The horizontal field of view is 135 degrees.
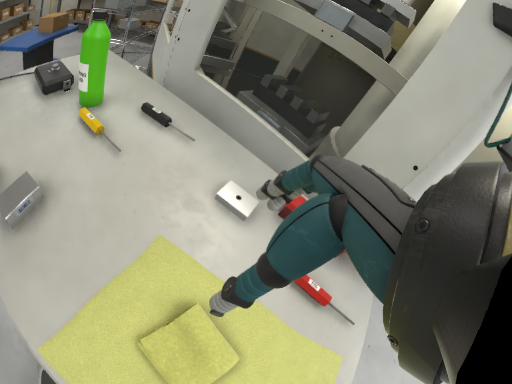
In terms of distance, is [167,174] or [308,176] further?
[167,174]

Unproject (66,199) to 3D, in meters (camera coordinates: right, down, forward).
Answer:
(-0.303, 0.012, 0.255)

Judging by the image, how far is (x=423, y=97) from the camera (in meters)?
0.364

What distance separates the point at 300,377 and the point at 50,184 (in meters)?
0.508

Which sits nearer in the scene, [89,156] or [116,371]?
[116,371]

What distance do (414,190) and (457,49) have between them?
41.8 centimetres

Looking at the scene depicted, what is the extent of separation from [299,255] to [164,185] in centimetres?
34.1

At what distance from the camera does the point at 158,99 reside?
0.521 meters

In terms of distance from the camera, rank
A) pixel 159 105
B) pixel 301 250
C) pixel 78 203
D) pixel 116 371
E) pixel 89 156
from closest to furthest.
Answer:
pixel 301 250
pixel 116 371
pixel 78 203
pixel 89 156
pixel 159 105

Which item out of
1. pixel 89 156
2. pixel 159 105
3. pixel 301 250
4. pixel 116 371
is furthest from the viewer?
pixel 159 105

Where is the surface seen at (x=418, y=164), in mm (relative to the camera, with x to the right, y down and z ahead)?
(404, -68, 433)

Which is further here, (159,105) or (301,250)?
(159,105)

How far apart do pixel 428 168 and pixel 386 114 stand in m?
0.179

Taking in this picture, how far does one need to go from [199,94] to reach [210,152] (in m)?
0.406

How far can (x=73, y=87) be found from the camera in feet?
1.314

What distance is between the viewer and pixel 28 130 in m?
0.268

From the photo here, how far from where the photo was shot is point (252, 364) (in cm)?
23.6

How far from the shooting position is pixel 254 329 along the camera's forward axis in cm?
27.4

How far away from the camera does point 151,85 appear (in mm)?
552

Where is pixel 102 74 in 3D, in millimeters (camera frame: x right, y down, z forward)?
(-346, -265, 354)

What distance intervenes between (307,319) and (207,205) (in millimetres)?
267

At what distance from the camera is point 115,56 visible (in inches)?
23.12

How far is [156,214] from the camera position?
0.324m
